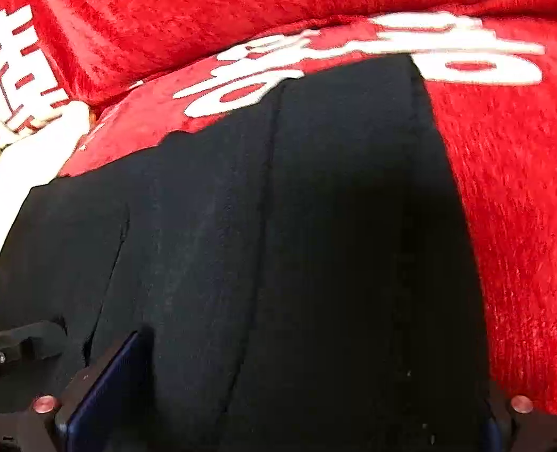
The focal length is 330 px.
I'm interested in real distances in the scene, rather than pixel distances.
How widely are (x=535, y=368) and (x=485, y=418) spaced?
1.86 inches

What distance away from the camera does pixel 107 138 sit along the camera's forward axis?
0.332 metres

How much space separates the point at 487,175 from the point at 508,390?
10.5 centimetres

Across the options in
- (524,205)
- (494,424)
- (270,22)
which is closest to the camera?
(494,424)

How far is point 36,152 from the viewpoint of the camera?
0.445 meters

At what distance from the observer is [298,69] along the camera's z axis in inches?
10.33

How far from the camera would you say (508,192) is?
13.2cm

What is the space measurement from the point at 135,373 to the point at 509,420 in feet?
0.412

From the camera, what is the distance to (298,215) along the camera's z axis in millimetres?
127

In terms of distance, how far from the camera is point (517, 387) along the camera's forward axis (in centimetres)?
8.8

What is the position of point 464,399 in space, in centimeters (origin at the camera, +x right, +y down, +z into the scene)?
(5.6, 5.1, 7.6)

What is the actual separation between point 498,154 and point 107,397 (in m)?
0.209

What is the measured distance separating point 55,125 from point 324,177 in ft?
1.858

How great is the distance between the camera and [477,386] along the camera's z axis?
77 millimetres

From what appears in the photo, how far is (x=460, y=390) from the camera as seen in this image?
3.09 inches

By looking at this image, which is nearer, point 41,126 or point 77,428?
point 77,428

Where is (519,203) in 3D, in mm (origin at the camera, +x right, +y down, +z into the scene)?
(117, -13, 126)

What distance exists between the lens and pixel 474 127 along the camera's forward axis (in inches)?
6.33

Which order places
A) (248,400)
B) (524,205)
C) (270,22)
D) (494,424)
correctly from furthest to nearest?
(270,22), (524,205), (248,400), (494,424)

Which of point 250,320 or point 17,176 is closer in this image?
point 250,320

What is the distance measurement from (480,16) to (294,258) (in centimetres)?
36.3

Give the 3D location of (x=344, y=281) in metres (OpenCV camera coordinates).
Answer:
(0.023, 0.019, 0.109)

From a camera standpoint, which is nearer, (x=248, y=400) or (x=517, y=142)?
(x=248, y=400)
